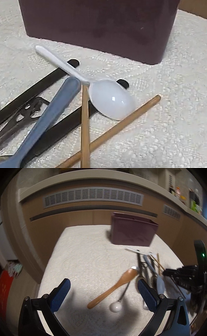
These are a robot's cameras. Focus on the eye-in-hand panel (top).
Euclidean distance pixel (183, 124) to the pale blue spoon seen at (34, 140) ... 11.9cm
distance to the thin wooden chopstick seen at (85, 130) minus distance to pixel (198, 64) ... -8.0cm
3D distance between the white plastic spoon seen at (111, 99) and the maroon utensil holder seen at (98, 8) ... 9.3cm
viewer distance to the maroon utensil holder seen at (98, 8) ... 18.7cm
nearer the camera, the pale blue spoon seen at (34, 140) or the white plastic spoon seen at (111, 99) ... the pale blue spoon
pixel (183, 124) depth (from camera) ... 15.6cm
